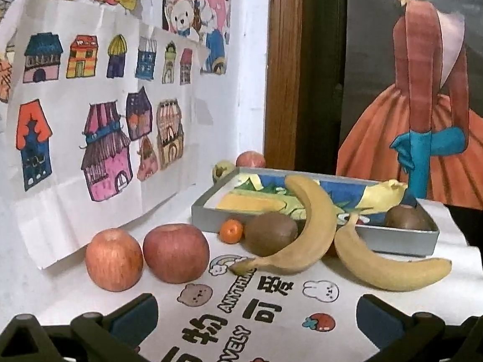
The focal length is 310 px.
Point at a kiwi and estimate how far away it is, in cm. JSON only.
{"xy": [269, 232], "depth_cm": 36.7}
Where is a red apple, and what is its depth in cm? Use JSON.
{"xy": [176, 251], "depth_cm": 29.6}
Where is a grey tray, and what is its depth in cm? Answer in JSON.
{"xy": [381, 240], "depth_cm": 38.4}
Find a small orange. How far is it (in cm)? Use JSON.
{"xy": [232, 228], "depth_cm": 39.9}
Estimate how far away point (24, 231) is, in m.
0.221
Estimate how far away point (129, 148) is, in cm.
34.8
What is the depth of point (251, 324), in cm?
26.6
